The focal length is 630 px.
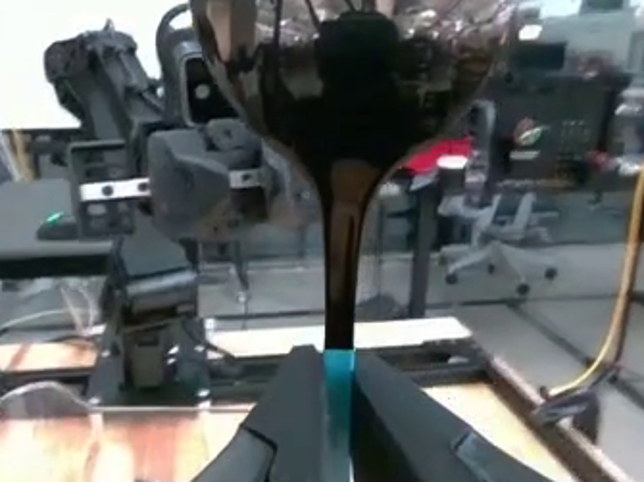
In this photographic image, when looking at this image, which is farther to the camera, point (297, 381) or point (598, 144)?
point (598, 144)

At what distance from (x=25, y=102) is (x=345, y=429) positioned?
3.167m

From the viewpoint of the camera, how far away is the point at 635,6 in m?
3.766

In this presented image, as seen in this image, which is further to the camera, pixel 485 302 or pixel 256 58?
pixel 485 302

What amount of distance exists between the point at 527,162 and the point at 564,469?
1.891 m

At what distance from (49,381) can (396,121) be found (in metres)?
0.662

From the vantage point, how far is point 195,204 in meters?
0.336

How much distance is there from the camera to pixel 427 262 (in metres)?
2.853

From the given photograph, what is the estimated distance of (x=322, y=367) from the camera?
94 mm

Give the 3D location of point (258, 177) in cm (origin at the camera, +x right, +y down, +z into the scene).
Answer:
(-3.7, -3.6, 35.8)

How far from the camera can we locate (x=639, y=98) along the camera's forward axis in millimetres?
2422

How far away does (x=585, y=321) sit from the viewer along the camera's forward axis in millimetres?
3104

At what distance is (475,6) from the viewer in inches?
3.67

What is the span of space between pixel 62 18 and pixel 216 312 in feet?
5.082

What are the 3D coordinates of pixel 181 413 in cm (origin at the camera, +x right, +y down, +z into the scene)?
(-14.2, 17.5, 61.4)

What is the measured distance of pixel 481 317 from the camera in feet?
10.317

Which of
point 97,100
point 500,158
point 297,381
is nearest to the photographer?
point 297,381

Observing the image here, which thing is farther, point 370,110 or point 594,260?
point 594,260

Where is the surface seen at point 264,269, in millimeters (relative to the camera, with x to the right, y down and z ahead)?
(-344, 173, 3659)

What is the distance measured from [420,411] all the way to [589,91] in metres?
2.477

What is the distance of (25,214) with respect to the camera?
1166 millimetres

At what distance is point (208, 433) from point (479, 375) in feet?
1.032

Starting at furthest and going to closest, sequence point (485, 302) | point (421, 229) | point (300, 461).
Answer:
point (485, 302) → point (421, 229) → point (300, 461)
